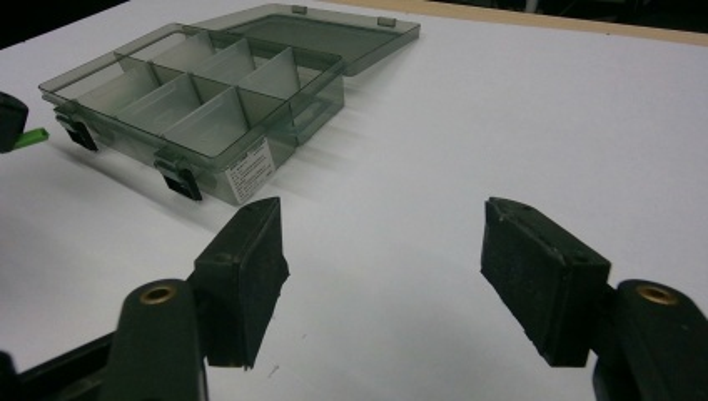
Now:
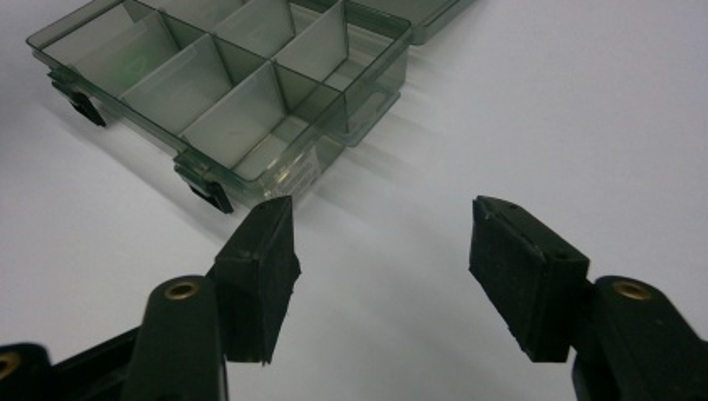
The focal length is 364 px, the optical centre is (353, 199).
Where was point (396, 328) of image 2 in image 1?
[334, 270]
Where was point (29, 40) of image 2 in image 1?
[41, 86]
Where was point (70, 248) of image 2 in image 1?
[61, 239]
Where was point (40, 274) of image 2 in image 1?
[32, 261]
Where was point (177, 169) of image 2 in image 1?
[157, 163]
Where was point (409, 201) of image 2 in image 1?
[347, 183]
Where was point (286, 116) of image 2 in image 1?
[247, 131]
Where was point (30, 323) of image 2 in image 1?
[21, 296]
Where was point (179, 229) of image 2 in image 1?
[156, 218]
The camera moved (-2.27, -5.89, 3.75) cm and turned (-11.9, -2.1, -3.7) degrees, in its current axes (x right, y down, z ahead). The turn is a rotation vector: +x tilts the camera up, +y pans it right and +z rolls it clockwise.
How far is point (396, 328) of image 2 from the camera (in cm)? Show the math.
In image 1: (334, 270)
Lens distortion: small
Without the rotation = (334, 270) rotated by (11.9, 2.1, 3.7) degrees = (346, 193)
Parallax in y = 193 - 328 = -135 px
Pixels from centre = 193 - 199 = -6 px
Depth = (focal length * move down - pixels from centre * move ahead) / parallax = (364 * (-5.89) - (-6) * 3.75) / (-135) = (-2143.96 - (-22.5)) / (-135) = -2121.46 / (-135) = 15.7 cm
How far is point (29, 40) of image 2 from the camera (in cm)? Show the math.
In image 1: (41, 86)
Lens distortion: small
Without the rotation = (41, 86) rotated by (11.9, 2.1, 3.7) degrees = (46, -20)
Parallax in y = -20 - 40 = -60 px
Pixels from centre = -20 - 199 = -219 px
Depth = (focal length * move down - pixels from centre * move ahead) / parallax = (364 * (-5.89) - (-219) * 3.75) / (-60) = (-2143.96 - (-821.25)) / (-60) = -1322.71 / (-60) = 22.0 cm
